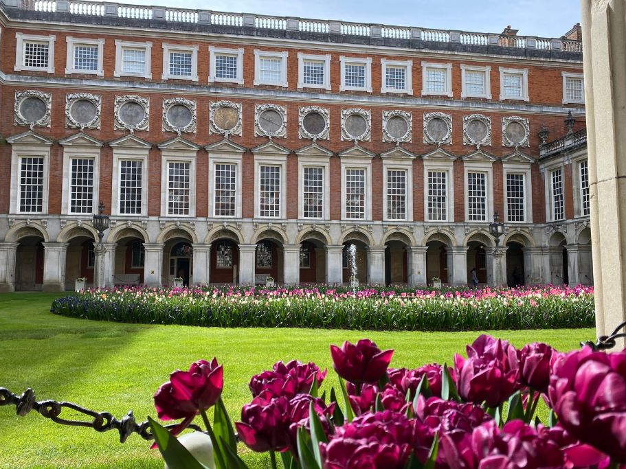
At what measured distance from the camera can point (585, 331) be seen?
46.0 feet

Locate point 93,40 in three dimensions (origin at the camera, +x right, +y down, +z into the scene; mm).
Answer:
(-13621, -12005, 31447)

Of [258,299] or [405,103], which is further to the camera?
[405,103]

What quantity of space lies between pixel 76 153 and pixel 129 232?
5.65m

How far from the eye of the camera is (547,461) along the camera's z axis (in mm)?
925

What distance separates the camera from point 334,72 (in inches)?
1330

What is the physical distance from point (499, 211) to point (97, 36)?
28292 millimetres

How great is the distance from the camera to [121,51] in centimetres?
3174

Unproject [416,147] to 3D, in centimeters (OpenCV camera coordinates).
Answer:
(697, -586, 3406)

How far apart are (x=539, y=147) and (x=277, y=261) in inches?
787

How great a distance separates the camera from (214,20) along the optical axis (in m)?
33.2

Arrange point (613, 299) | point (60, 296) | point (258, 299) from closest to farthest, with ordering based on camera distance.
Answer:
1. point (613, 299)
2. point (258, 299)
3. point (60, 296)

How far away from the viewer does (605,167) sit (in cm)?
358

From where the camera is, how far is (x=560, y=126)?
35.5m

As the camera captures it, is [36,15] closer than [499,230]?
No

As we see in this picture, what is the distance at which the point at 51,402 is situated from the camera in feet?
6.12

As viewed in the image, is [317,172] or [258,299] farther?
[317,172]

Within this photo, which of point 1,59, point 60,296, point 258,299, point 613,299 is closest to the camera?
point 613,299

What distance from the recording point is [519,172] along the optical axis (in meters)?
35.0

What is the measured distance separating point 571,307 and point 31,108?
99.8ft

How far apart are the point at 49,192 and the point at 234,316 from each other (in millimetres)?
21138

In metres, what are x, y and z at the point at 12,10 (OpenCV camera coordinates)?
(-18.10, -13.47, 30.53)

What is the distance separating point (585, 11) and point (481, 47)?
114 feet
